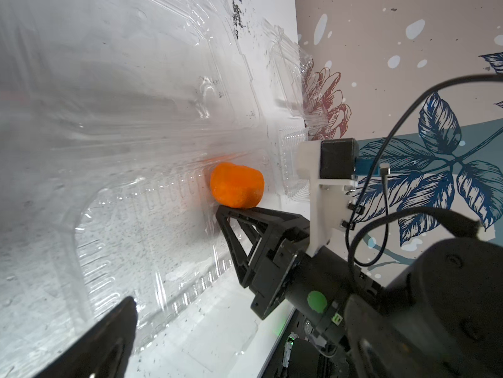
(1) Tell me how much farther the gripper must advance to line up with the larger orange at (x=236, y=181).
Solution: About 13.4 centimeters
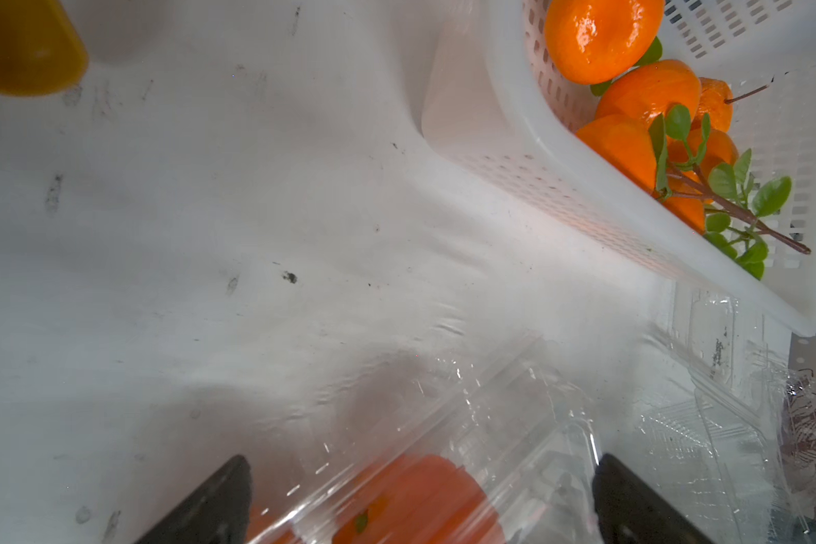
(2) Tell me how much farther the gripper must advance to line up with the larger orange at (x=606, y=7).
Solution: About 17.4 centimeters
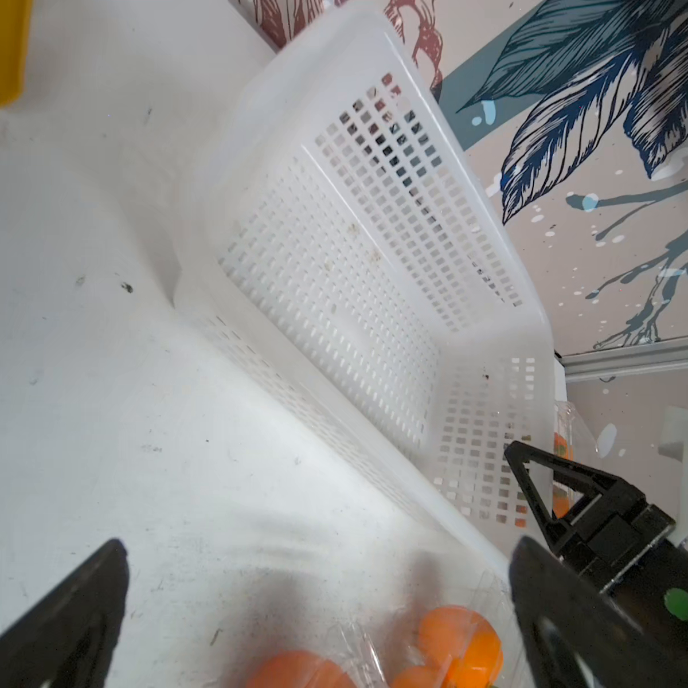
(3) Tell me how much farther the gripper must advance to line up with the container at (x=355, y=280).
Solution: About 28.2 centimeters
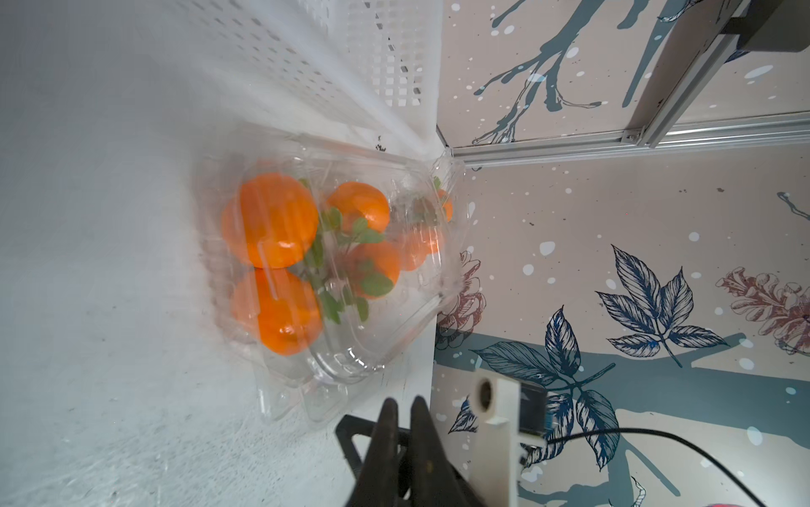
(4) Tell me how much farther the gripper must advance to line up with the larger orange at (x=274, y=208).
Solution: About 10.6 centimeters
